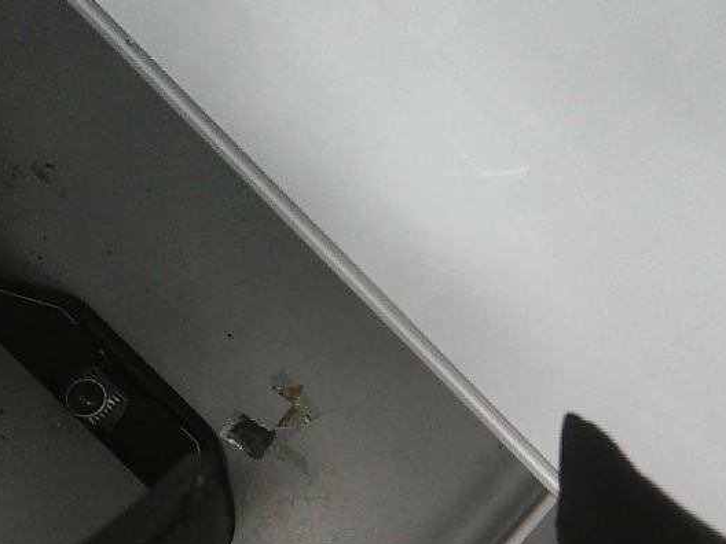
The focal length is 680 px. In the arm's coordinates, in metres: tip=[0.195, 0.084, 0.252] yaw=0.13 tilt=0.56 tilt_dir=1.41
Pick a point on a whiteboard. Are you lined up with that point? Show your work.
Whiteboard: at (567, 165)
Spot straight below the gripper: (286, 440)
Offset right in the image ≈ 0.117 m
Offset up in the image ≈ 0.136 m
Image right, in the arm's axes = (cos(yaw), sin(yaw)) = (cos(0.13), sin(0.13)) = (0.992, 0.130)
Image up, in the arm's axes = (-sin(yaw), cos(yaw)) = (-0.130, 0.992)
Move = offset right · image right + offset up · image up = 0.117 · (0.992, 0.130) + 0.136 · (-0.130, 0.992) = (0.098, 0.150) m
Target = tip + move = (0.195, 0.084) + (0.098, 0.150) = (0.293, 0.234) m
Distance to move = √(0.098² + 0.150²) = 0.179 m
Lined up (within 0.02 m)? 0.179 ≥ 0.02, so no
